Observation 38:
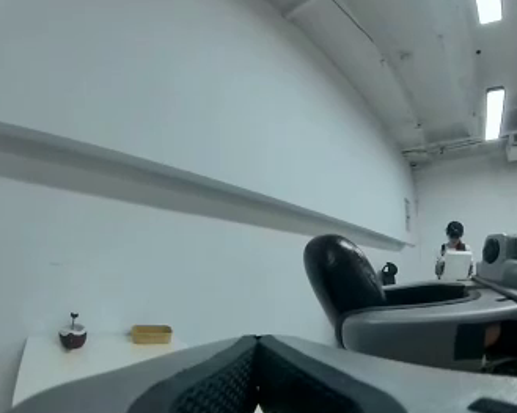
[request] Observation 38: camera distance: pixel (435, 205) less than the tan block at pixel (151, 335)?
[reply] no
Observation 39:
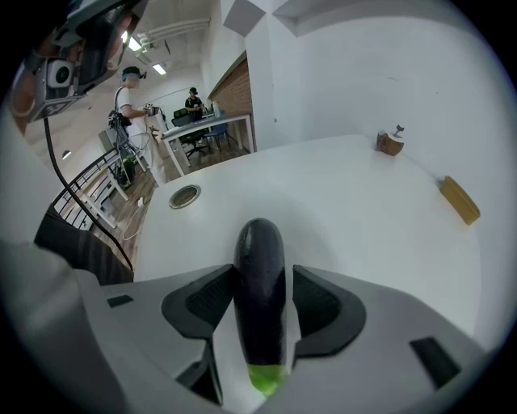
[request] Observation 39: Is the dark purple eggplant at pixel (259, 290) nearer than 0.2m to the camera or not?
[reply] yes
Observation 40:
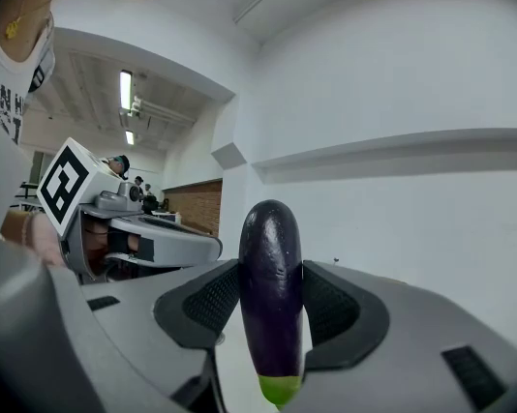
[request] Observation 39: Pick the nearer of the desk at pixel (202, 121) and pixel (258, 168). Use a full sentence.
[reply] Of the desk at pixel (202, 121) and pixel (258, 168), nearest the camera position is pixel (258, 168).
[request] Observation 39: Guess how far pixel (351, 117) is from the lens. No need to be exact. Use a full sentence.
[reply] The range from the camera to pixel (351, 117) is 0.4m.
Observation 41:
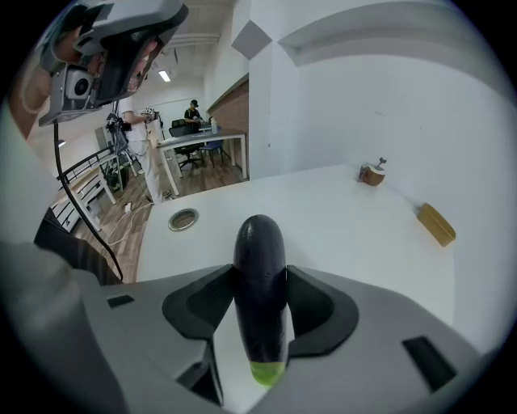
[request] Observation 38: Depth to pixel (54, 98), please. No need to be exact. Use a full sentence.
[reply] Looking through the camera, pixel (54, 98) is about 0.7m away.
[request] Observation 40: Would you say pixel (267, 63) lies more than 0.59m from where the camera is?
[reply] yes
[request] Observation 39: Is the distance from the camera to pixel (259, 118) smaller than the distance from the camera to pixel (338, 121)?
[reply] no
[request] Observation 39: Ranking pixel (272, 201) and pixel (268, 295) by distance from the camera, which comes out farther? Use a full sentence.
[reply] Between pixel (272, 201) and pixel (268, 295), the more distant from the lens is pixel (272, 201).
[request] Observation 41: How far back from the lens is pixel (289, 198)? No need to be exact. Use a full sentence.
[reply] Pixel (289, 198) appears at a camera distance of 0.3m.
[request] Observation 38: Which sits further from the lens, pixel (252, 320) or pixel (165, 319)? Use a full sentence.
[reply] For pixel (165, 319) versus pixel (252, 320), the deeper object is pixel (252, 320).
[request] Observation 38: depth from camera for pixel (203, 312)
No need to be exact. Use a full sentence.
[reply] The image puts pixel (203, 312) at a depth of 1.2m.
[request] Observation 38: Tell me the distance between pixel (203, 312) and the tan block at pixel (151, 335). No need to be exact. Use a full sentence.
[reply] As the crow flies, pixel (203, 312) to the tan block at pixel (151, 335) is 0.3m.
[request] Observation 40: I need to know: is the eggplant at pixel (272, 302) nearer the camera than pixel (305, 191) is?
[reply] yes
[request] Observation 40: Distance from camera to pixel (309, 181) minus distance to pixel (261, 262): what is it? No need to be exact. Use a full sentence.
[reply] The difference in camera distance, pixel (309, 181) minus pixel (261, 262), is 0.9m.
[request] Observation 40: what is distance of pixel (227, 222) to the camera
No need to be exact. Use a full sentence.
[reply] The estimated depth of pixel (227, 222) from the camera is 1.4m.
